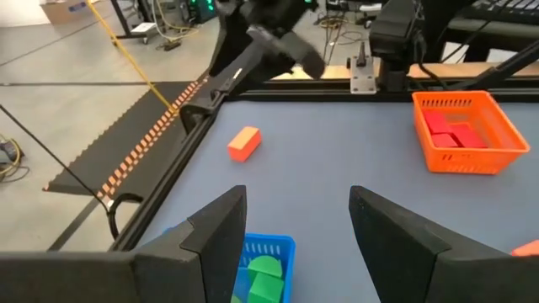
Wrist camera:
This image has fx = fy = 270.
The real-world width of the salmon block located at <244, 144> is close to 4 centimeters.
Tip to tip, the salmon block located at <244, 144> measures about 7 centimeters.
